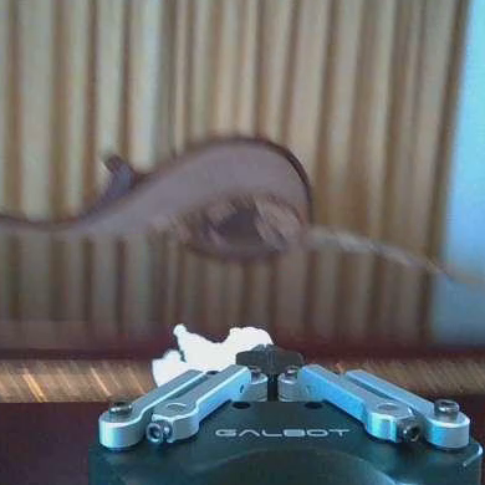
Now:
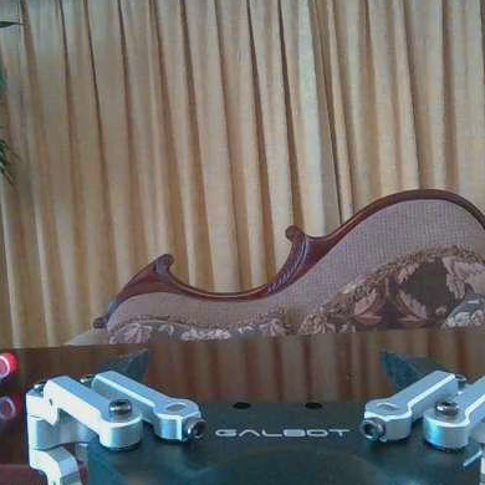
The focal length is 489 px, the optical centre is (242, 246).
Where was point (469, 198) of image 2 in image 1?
[295, 151]
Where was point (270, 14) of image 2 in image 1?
out of view
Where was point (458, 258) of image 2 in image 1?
[272, 203]
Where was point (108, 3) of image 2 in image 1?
out of view
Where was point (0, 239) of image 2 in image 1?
out of view
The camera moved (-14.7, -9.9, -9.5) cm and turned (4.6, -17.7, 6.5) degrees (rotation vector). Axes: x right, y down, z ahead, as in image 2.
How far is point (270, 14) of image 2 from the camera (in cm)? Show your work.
Same point in image 1: out of view, so can't triangulate
Depth ≈ 248.7 cm
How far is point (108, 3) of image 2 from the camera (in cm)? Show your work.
Same point in image 1: out of view, so can't triangulate
Depth ≈ 260.2 cm
